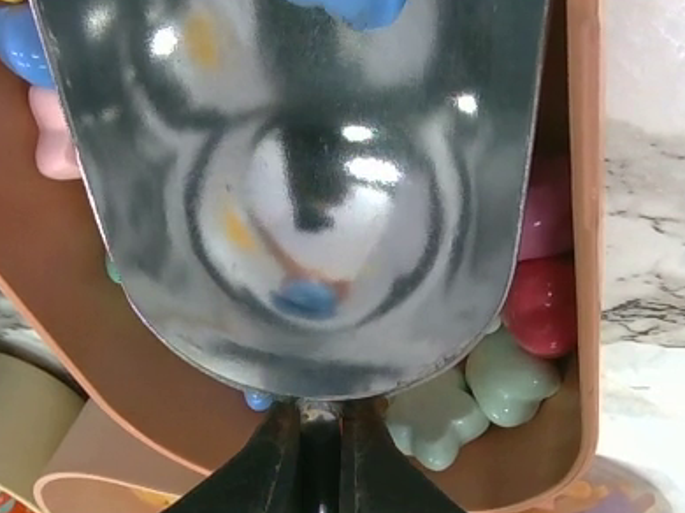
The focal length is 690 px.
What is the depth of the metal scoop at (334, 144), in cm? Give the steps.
Physical size ≈ 5.9 cm
Endpoints: (78, 144), (529, 144)
Apparent size = 529 − 78 = 451 px
Distance = focal length × physical size / apparent size = 690 × 5.9 / 451 = 9.0 cm
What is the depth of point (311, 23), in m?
0.081
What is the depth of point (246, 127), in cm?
8.9
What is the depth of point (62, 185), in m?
0.138
